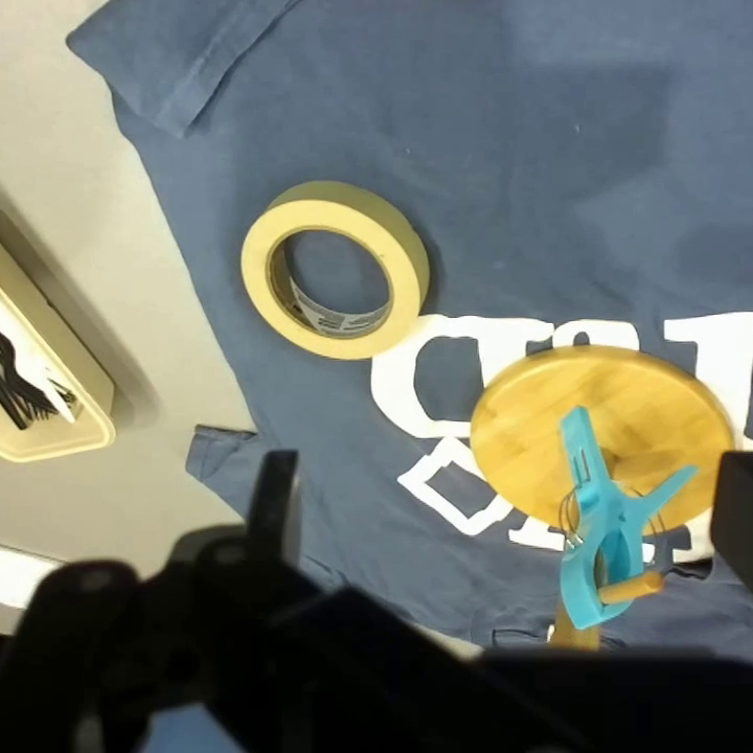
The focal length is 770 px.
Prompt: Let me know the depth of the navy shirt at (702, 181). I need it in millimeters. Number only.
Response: 378

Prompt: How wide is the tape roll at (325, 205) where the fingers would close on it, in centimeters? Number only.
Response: 11.1

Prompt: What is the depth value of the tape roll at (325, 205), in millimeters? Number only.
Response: 429

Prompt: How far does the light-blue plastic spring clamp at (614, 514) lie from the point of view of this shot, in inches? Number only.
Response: 17.1

